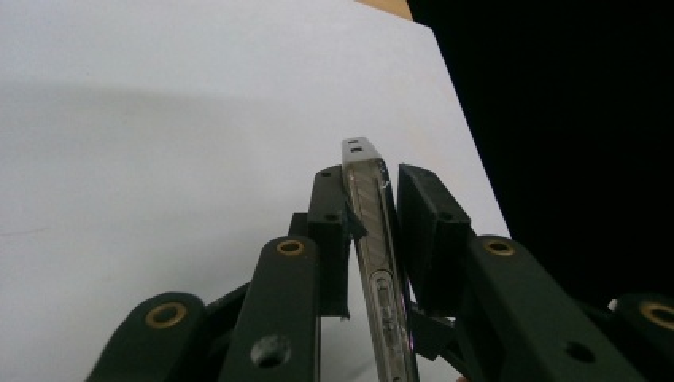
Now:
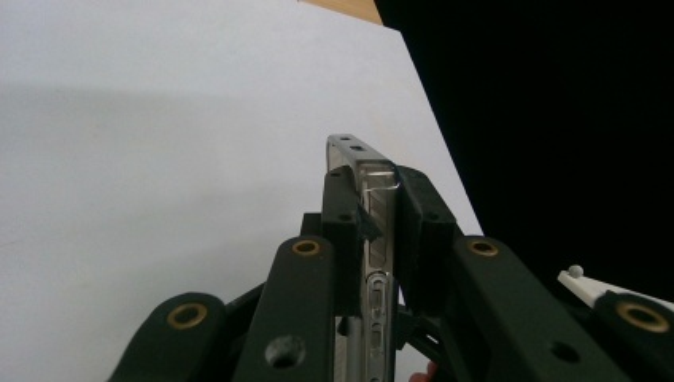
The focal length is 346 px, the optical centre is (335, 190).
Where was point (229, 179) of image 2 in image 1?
[258, 174]
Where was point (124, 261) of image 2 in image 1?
[149, 258]
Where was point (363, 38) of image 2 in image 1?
[394, 34]
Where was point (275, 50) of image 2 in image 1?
[307, 42]
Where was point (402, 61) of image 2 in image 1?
[433, 58]
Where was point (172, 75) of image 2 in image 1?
[202, 64]
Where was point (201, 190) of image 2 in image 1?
[229, 185]
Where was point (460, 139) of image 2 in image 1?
[484, 142]
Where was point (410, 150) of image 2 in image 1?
[441, 151]
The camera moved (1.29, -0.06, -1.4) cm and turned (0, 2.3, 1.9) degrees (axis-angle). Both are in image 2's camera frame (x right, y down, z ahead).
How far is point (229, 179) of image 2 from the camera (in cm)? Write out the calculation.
Match in image 1: (258, 174)
Lens distortion: small
Corrected for the turn = (258, 174) rotated by (0, -2.3, -1.9) degrees = (243, 177)
Shift in x = 243 - 229 = 14 px
Pixels from centre = 243 - 335 = -92 px
Depth = (focal length * move right - pixels from centre * move ahead) / shift = (346 * 1.29 - (-92) * (-1.4)) / 14 = (446.34 - 128.8) / 14 = 317.54 / 14 = 22.7 cm
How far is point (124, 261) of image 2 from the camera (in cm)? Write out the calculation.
Match in image 1: (149, 258)
Lens distortion: small
Corrected for the turn = (149, 258) rotated by (0, -2.3, -1.9) degrees = (133, 266)
Shift in x = 133 - 124 = 9 px, too small to triangulate
Estimated depth ~ 17.6 cm
